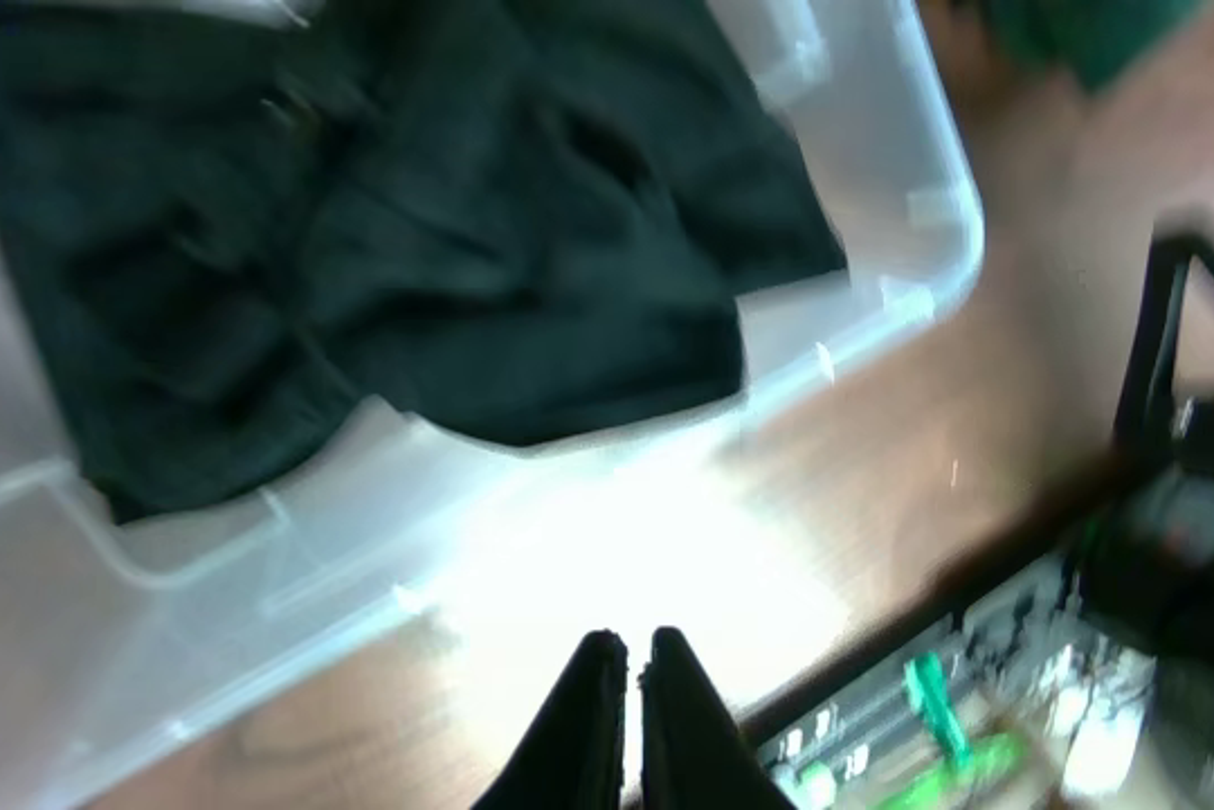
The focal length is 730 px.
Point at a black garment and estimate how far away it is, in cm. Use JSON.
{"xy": [437, 203], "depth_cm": 26.6}
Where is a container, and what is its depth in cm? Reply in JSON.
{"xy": [97, 637], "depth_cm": 34.1}
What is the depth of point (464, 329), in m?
0.28
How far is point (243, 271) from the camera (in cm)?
29.3
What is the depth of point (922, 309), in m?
0.27
